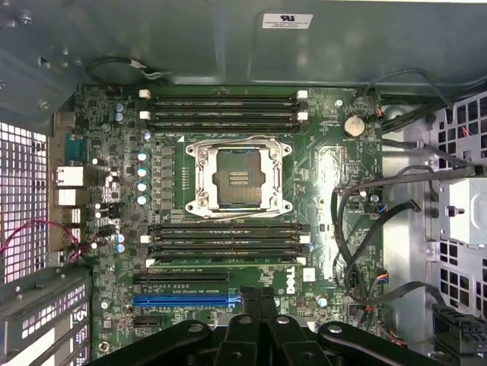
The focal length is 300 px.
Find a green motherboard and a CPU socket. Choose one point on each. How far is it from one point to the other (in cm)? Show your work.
Green motherboard: at (215, 179), depth ≈ 29.0 cm
CPU socket: at (239, 171), depth ≈ 29.1 cm
Difference in the image plane ≈ 2.4 cm
Depth difference = 29.1 - 29.0 = 0.1 cm
Total distance = sqrt(difference in the image plane^2 + depth difference^2) = sqrt(2.4^2 + 0.1^2) = 2.4 cm
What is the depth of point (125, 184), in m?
0.29
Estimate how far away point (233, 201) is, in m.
0.29
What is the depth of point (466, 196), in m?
0.21
